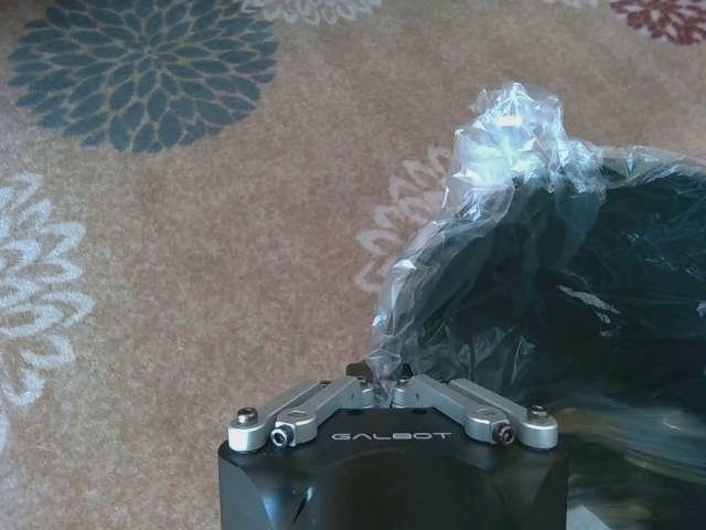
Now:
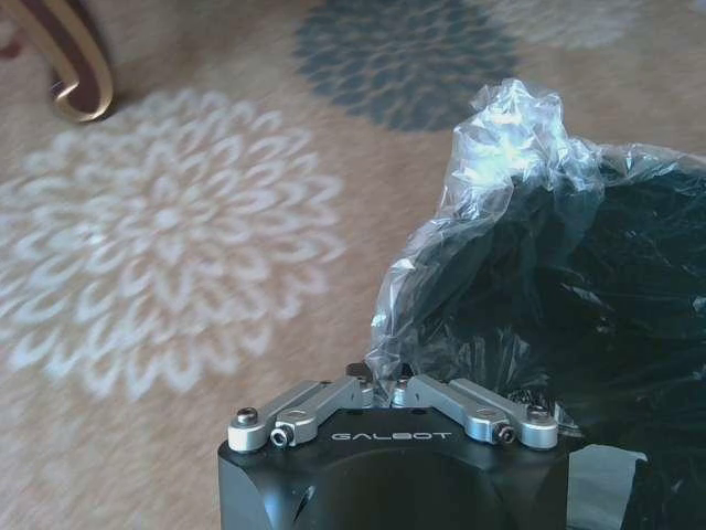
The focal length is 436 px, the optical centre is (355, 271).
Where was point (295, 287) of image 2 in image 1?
[36, 363]
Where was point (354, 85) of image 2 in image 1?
[90, 108]
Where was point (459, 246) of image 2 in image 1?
moved
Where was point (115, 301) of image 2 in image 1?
out of view
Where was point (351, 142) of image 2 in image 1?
[91, 177]
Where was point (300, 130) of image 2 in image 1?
[27, 175]
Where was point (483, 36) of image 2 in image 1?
[236, 26]
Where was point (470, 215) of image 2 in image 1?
moved
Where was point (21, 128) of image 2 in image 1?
out of view
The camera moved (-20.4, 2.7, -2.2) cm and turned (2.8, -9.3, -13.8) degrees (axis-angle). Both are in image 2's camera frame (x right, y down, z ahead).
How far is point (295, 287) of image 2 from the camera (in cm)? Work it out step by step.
Same point in image 1: (36, 363)
Lens distortion: small
Without the rotation = (36, 363) rotated by (-2.8, 9.3, 13.8) degrees = (118, 311)
Disparity in x = 118 - 295 = -177 px
Pixels from centre = 118 - 355 = -237 px
Depth = (focal length × move right - pixels from centre × move ahead) / disparity = (436 × (-20.4) - (-237) × (-2.2)) / (-177) = (-8894.4 - 521.4) / (-177) = -9415.8 / (-177) = 53.2 cm
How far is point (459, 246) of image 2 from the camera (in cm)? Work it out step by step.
Same point in image 1: it moved, so can't triangulate
Depth by eye ≈ 18.1 cm
